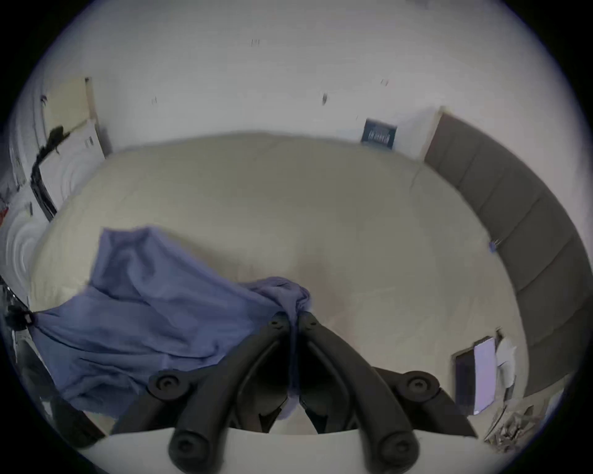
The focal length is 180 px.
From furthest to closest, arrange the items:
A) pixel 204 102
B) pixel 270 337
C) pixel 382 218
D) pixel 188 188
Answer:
1. pixel 204 102
2. pixel 188 188
3. pixel 382 218
4. pixel 270 337

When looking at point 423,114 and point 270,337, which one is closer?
point 270,337

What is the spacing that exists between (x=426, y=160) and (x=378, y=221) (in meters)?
0.629

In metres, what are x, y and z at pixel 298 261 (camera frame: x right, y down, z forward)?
(0.003, 0.043, 0.318)

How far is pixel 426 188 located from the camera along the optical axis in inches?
21.28

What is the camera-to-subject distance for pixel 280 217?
0.395 metres

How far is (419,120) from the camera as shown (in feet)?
2.133

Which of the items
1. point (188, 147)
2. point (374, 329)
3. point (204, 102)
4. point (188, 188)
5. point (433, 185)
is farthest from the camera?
point (188, 147)

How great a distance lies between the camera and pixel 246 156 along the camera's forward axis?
2.106 feet

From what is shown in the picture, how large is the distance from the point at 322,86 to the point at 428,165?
63.2 centimetres

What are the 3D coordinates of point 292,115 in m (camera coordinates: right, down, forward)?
(-0.019, -0.596, 0.723)

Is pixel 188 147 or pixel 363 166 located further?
pixel 188 147

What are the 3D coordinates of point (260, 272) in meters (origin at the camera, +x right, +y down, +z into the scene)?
(-0.063, 0.061, 0.296)

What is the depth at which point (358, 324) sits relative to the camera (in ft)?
0.796

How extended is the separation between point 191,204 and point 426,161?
1014 millimetres

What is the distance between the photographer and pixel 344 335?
23.2 centimetres

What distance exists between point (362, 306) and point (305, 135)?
2.731ft

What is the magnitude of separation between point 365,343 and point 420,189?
1.877 feet

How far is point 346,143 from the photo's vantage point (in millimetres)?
807

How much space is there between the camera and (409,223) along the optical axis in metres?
0.401

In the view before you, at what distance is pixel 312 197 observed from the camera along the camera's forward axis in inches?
17.77

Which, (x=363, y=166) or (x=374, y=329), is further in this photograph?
(x=363, y=166)

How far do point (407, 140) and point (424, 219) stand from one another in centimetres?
63.7
